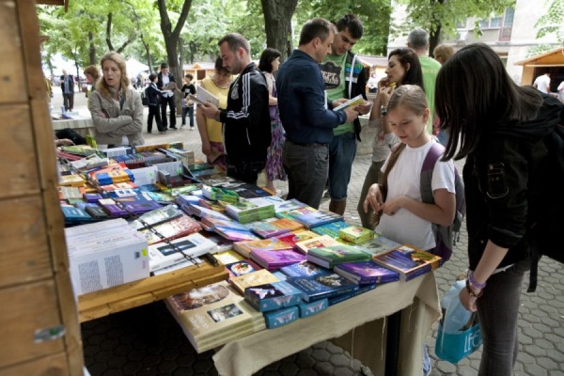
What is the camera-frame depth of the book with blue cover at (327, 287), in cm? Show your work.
Opposite edges: (286, 280), (358, 288)
Actual size parallel to the image plane ≈ 28.4 cm
Size in pixels = √((358 − 286)² + (288 − 280)²) = 72 px
Focal length ≈ 420 px
Distance from the camera = focal length × actual size / size in pixels = 420 × 28.4 / 72 = 165.7 cm
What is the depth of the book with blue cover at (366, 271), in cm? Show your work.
Opposite edges: (338, 273), (396, 272)
Actual size parallel to the image plane ≈ 24.2 cm
Size in pixels = √((396 − 338)² + (273 − 272)²) = 58 px
Distance from the camera = focal length × actual size / size in pixels = 420 × 24.2 / 58 = 175.2 cm
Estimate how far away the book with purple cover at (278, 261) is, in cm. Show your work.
Opposite edges: (251, 259), (305, 259)
Actual size parallel to the image plane ≈ 24.0 cm
Size in pixels = 305 − 251 = 54 px
Distance from the camera = focal length × actual size / size in pixels = 420 × 24.0 / 54 = 186.7 cm
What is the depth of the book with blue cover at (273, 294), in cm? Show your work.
Opposite edges: (247, 302), (300, 291)
Actual size parallel to the image plane ≈ 19.7 cm
Size in pixels = √((300 − 247)² + (302 − 291)²) = 54 px
Distance from the camera = focal length × actual size / size in pixels = 420 × 19.7 / 54 = 153.2 cm
